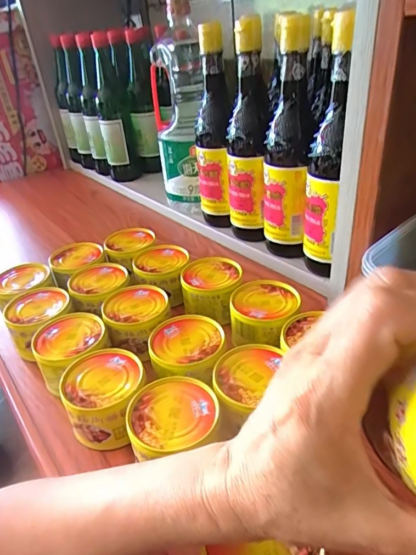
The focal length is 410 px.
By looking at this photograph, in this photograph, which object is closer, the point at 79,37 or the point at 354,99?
the point at 354,99

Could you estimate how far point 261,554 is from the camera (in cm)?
21.7

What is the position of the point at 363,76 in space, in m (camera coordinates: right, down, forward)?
(0.131, -0.169, 0.358)

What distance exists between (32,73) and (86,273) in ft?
4.344

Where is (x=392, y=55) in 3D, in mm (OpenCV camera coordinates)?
(144, -173, 332)

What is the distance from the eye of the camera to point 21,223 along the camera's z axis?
108.2 centimetres

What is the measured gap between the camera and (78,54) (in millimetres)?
984

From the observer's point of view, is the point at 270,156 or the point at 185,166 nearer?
the point at 270,156

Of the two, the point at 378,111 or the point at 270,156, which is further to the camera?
the point at 270,156

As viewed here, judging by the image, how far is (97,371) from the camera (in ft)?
1.141

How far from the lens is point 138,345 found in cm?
41.0

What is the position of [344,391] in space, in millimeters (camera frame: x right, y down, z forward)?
(45, 38, 136)

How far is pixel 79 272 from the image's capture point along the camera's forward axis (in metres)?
0.505

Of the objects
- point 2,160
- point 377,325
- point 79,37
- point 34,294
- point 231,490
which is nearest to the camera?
point 377,325

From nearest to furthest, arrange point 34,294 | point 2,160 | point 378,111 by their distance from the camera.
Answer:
point 378,111, point 34,294, point 2,160

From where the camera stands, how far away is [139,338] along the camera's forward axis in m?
0.406

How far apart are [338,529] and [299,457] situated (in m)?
0.031

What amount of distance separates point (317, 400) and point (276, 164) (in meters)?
0.403

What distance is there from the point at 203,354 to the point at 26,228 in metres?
0.926

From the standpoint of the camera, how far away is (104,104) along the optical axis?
0.958 meters

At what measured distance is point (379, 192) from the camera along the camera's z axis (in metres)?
0.385

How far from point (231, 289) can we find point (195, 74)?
1.277ft

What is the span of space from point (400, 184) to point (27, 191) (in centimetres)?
102.3
